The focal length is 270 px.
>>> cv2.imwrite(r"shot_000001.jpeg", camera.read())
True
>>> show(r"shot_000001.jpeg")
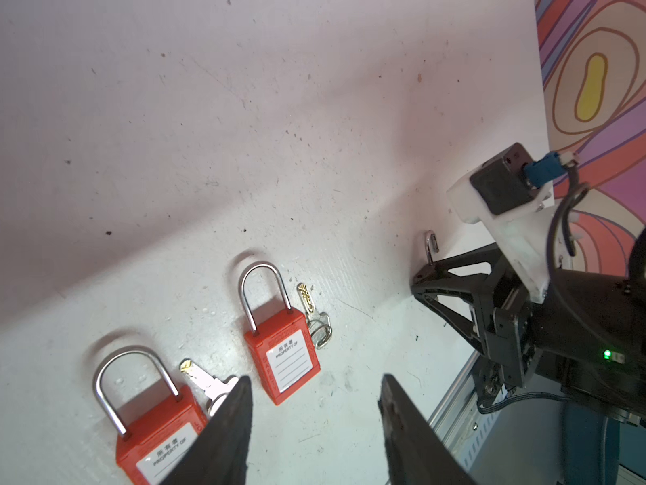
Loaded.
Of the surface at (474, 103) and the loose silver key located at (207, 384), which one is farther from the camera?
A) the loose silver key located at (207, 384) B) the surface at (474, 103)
B

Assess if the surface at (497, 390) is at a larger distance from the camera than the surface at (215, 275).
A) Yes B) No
A

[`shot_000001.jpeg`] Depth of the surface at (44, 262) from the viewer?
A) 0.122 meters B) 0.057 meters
A

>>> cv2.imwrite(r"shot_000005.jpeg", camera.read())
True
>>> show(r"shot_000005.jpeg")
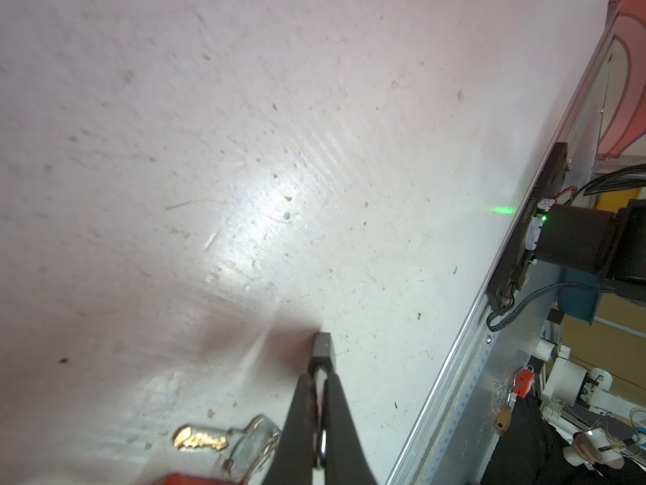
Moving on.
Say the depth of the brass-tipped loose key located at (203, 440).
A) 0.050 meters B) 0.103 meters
B

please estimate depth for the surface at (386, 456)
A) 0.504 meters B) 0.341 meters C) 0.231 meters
C

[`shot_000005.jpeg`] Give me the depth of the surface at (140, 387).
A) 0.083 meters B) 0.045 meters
A

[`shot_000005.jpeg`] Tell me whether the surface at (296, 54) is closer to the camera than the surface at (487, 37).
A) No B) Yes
B

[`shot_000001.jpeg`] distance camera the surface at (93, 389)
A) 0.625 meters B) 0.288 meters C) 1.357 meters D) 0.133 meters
D

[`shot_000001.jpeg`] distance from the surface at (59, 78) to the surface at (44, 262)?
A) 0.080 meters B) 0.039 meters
A

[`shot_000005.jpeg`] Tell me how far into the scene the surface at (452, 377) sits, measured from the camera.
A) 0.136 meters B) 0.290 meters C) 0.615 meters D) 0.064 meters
B

